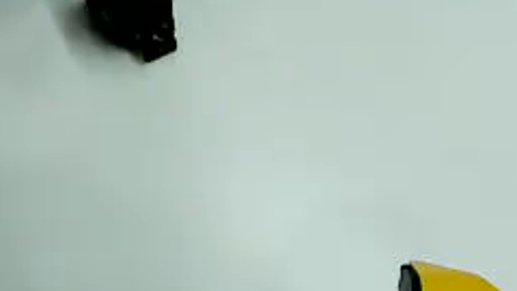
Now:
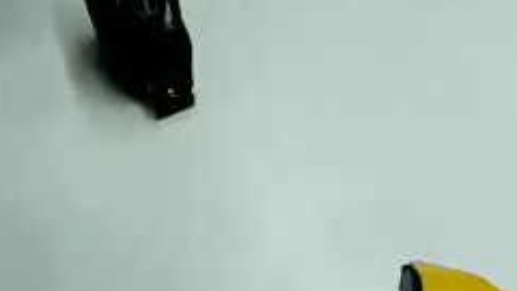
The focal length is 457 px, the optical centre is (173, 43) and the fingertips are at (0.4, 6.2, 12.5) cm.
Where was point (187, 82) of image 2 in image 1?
[170, 30]
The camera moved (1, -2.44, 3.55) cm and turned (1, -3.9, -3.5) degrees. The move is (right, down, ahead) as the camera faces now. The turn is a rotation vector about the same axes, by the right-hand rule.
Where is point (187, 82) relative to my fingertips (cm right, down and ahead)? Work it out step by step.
Same point in image 1: (170, 30)
Lens distortion: small
Without the rotation = (170, 30) rotated by (-1, 3.9, 3.5) degrees = (202, 39)
Shift in y = 39 − 82 = -43 px
Pixels from centre = 39 − 43 = -4 px
Depth = (focal length × move down − pixels from centre × move ahead) / shift = (457 × (-2.44) − (-4) × 3.55) / (-43) = (-1115.08 − (-14.2)) / (-43) = -1100.88 / (-43) = 25.6 cm
Right of the camera = (x − centre x) × depth / focal length = (187 − 173) × 25.6 / 457 = 0.8 cm
Down from the camera = (y − centre y) × depth / focal length = (82 − 43) × 25.6 / 457 = 2.2 cm
From the fingertips = (right, down, depth) − fingertips = (0.8, 2.2, 25.6) − (0.4, 6.2, 12.5) = (0.4, -4.0, 13.1) cm
Between the fingers? no
